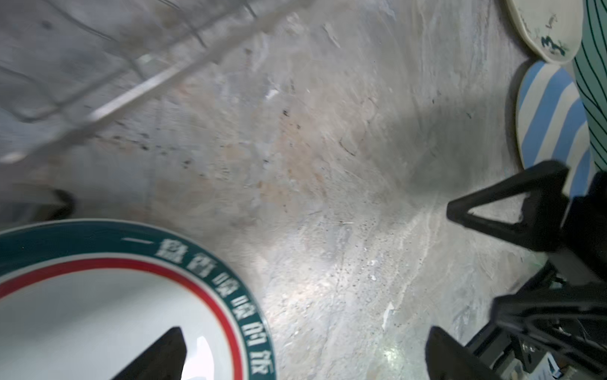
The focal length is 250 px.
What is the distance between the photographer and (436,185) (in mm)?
262

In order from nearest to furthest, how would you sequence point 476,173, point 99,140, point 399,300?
point 99,140, point 399,300, point 476,173

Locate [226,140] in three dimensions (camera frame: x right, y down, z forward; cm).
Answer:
(-5.5, -3.3, 18.0)

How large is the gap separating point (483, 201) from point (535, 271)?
0.780 ft

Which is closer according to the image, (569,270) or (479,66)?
(569,270)

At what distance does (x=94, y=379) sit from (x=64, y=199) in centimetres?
9.7

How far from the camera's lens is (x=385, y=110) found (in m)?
0.241

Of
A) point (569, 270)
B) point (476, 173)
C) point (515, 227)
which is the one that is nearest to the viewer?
point (569, 270)

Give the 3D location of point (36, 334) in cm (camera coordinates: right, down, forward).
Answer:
(-14.2, 7.2, 13.4)

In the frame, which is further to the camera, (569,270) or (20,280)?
(569,270)

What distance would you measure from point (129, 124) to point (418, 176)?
0.244 meters

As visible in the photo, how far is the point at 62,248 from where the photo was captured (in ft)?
0.416

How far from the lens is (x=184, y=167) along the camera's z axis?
168mm

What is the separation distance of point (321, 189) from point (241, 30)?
0.129m

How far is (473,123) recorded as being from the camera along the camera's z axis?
11.59 inches

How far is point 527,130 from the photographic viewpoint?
0.330 metres

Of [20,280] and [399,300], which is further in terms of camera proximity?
[399,300]

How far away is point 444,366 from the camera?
8.1cm

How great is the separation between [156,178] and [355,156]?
0.505ft

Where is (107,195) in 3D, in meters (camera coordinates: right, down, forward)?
(-0.116, 0.003, 0.150)

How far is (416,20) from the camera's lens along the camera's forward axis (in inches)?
10.49

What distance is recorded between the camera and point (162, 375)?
7.8 cm

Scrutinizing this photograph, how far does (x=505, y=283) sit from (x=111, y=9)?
1.447 ft
